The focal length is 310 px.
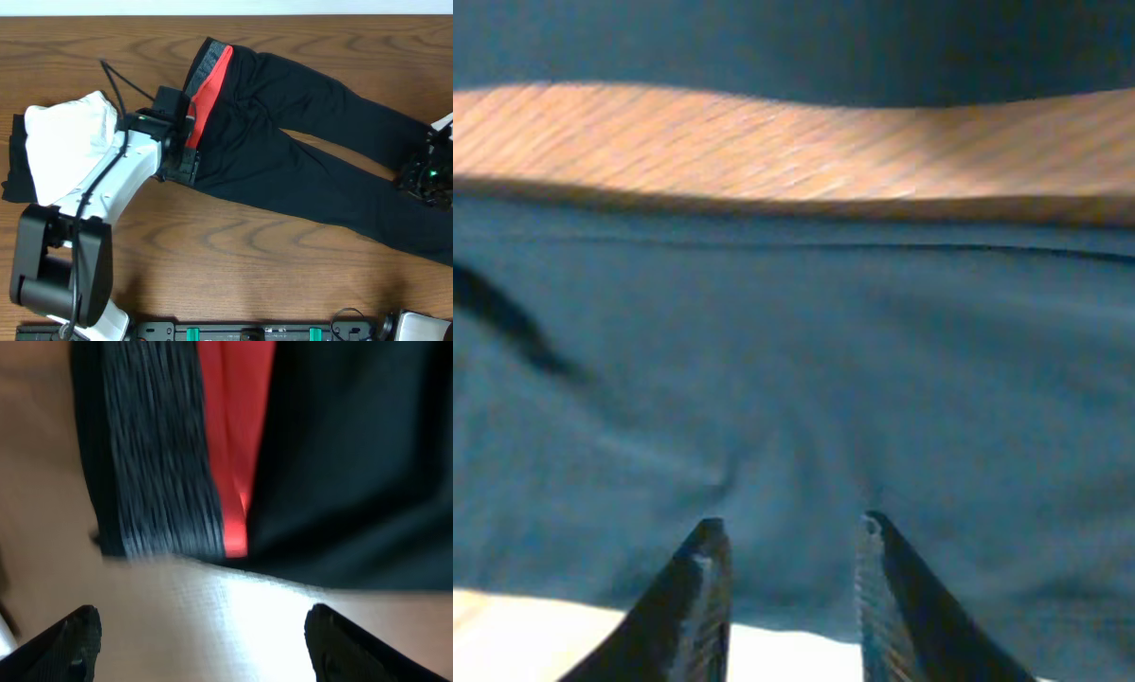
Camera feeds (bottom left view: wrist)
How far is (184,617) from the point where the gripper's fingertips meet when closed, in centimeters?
6.9

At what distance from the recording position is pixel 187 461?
0.119m

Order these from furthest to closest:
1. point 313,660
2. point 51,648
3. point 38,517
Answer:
point 38,517 → point 313,660 → point 51,648

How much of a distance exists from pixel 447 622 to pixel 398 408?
0.115 metres

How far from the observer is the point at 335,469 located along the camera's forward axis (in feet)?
0.435

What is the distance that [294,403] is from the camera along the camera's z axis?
124 millimetres

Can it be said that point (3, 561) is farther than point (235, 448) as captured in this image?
Yes

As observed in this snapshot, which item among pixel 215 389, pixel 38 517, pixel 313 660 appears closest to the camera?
pixel 313 660

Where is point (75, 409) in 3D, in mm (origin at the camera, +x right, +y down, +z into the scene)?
(-61, -41, 120)

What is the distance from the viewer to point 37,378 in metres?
0.120

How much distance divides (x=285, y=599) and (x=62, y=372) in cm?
14.5

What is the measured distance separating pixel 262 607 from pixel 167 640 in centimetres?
5.3

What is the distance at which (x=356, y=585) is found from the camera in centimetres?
15.4

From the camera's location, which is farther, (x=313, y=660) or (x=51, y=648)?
(x=313, y=660)

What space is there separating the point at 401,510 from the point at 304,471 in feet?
0.160

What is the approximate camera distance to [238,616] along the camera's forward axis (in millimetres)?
160

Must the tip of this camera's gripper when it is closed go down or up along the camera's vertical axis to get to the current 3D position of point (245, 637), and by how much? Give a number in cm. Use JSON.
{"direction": "down", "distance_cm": 3.3}

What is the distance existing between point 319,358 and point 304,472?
1.72 inches

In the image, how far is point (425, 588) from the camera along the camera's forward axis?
0.513 feet

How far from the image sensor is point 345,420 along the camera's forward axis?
12.6 cm

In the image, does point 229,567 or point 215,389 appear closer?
point 215,389

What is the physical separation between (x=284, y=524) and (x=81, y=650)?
0.310 ft

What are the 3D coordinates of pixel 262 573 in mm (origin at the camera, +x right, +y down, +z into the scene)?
(17, 30, 150)

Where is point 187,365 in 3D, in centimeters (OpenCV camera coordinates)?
(-1.4, -5.3, 11.2)

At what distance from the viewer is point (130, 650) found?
0.535ft

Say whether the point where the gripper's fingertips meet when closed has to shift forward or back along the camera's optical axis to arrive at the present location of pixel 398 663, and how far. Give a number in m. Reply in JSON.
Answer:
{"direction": "back", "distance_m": 0.034}

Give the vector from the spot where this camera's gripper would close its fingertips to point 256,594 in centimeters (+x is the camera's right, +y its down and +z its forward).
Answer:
(2.3, 0.8, 6.1)
